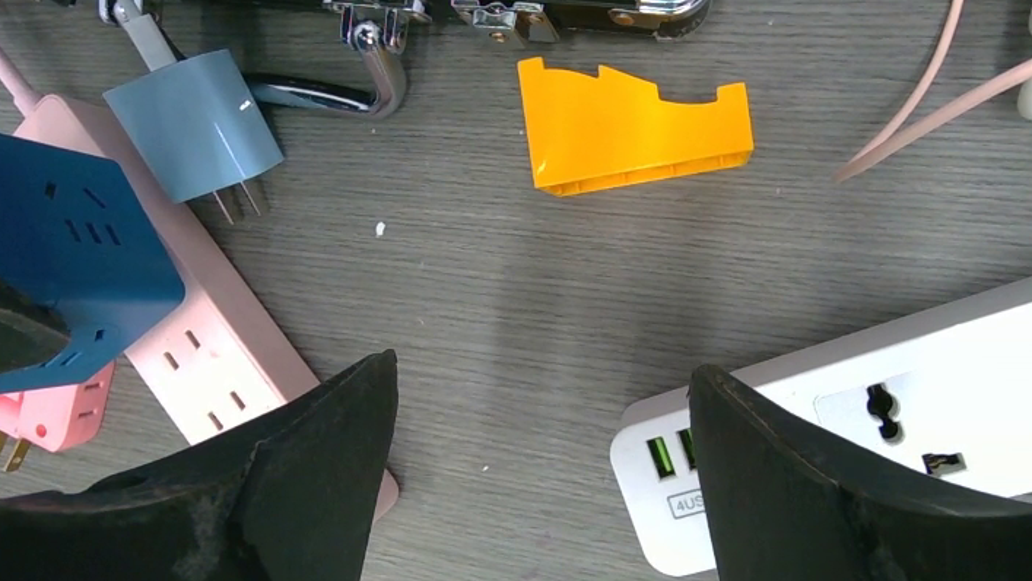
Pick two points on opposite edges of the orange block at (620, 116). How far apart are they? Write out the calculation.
Physical span ≈ 6.4 cm
Edges: (525, 130), (747, 98)
Apparent span = √((747 - 525)² + (130 - 98)²) = 224 px
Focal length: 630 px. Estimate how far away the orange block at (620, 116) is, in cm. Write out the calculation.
Distance from the camera = focal length × physical span / apparent span = 630 × 6.4 / 224 = 18.0 cm
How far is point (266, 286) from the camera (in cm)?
25.0
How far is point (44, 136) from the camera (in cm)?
23.5
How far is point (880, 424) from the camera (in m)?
0.173
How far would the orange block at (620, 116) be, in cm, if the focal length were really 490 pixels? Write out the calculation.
Distance from the camera = focal length × physical span / apparent span = 490 × 6.4 / 224 = 14.0 cm
